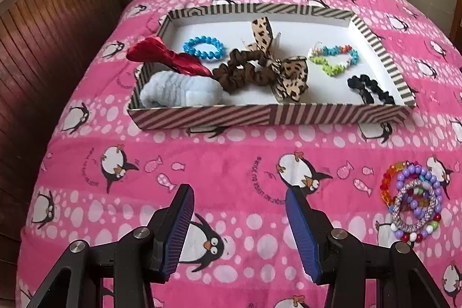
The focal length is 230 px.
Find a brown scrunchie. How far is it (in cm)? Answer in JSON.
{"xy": [232, 77], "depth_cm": 25.5}
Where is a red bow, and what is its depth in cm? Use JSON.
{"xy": [151, 49], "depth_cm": 24.4}
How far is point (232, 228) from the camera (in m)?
0.183
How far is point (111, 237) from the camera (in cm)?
17.5
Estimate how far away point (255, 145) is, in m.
0.227
